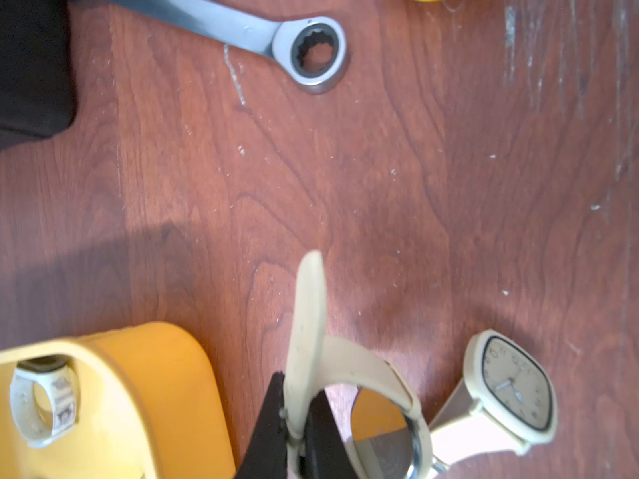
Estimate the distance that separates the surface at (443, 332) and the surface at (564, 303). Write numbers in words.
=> Two inches.
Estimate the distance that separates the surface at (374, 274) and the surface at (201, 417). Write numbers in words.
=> Five inches.
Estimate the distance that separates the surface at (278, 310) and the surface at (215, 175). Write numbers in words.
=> Three inches.
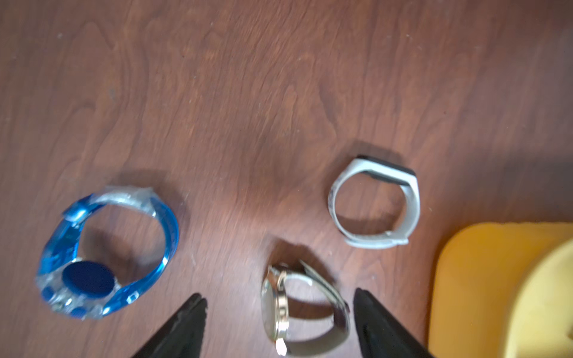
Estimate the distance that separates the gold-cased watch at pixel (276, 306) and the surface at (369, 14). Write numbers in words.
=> Eight inches.
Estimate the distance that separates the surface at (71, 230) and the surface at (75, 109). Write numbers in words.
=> Three inches.
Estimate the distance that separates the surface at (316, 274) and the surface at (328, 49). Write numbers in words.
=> Six inches.
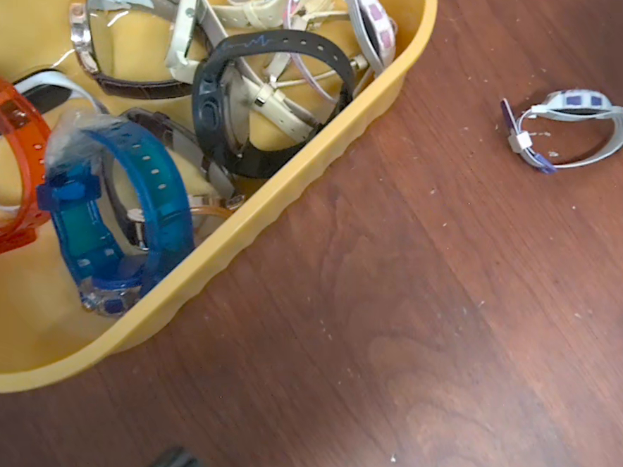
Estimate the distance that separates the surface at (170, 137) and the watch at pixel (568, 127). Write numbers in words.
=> Eight inches.
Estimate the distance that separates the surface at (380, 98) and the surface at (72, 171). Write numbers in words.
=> Five inches.
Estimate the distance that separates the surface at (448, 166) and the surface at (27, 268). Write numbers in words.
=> Eight inches.
